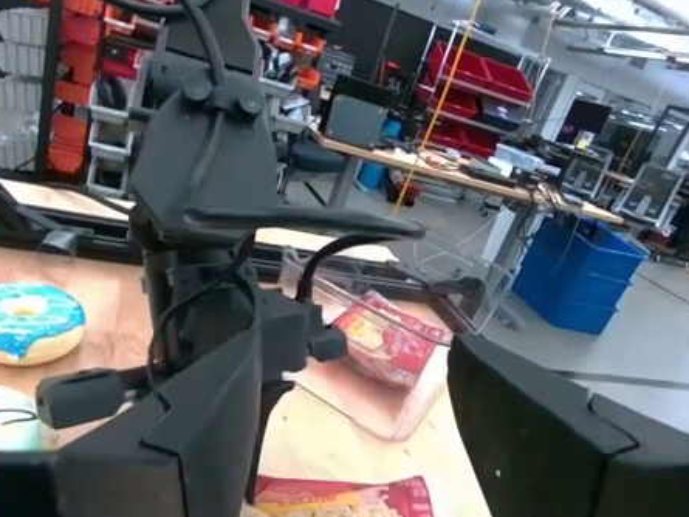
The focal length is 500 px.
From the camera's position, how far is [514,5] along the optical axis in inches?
203.52

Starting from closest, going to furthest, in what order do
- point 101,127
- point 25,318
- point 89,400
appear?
point 89,400 < point 25,318 < point 101,127

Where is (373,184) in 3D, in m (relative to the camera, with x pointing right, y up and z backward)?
(0.256, 0.673, -4.592)

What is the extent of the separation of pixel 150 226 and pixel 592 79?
617.5cm

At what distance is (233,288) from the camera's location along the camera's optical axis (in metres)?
0.25

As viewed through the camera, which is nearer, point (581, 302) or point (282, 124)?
point (282, 124)

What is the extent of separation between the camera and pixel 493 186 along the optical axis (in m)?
2.72

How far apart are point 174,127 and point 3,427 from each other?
7.73 inches

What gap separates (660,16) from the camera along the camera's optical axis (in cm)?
525.4

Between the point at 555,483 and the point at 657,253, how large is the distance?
6.67 meters

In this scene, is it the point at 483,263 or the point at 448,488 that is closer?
the point at 448,488

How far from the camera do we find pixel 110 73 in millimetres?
2031

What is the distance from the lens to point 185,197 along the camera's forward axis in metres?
0.21

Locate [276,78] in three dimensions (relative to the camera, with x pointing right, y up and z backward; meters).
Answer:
(-0.282, 0.735, -2.005)

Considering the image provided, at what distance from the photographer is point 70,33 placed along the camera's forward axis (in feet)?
6.79

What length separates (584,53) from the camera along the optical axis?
539.3cm

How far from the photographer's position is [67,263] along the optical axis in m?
0.49

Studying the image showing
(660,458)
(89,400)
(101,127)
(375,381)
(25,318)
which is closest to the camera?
(660,458)

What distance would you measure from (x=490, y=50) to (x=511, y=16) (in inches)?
18.73

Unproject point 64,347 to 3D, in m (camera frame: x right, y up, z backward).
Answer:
(-0.213, -0.068, -0.357)

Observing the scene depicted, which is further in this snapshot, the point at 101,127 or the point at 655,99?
the point at 655,99

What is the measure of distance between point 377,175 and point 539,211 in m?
1.69

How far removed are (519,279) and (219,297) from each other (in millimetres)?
3701
